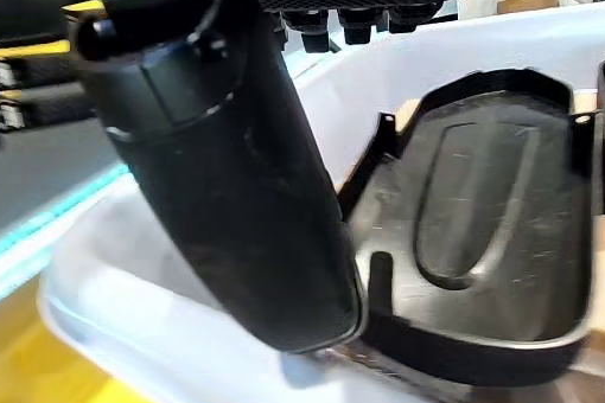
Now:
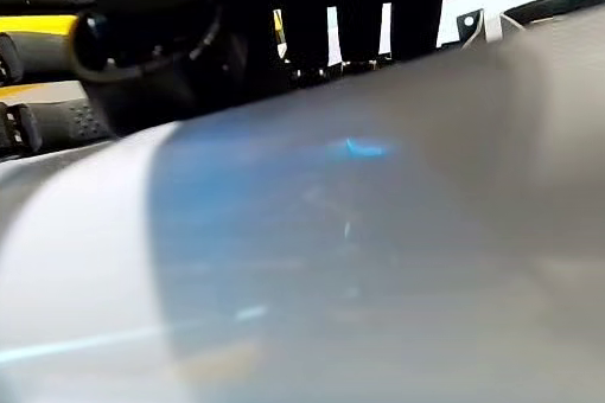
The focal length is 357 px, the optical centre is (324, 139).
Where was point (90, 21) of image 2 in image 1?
on the gripper
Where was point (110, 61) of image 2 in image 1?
on the gripper
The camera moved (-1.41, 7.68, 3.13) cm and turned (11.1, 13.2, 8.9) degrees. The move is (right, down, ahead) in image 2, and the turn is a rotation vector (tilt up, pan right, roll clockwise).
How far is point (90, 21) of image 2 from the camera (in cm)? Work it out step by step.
In image 1: it moves with the camera, so can't triangulate
Depth ≈ 7.2 cm
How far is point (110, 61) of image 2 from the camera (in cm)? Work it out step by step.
In image 1: it moves with the camera, so can't triangulate
Depth ≈ 6.2 cm
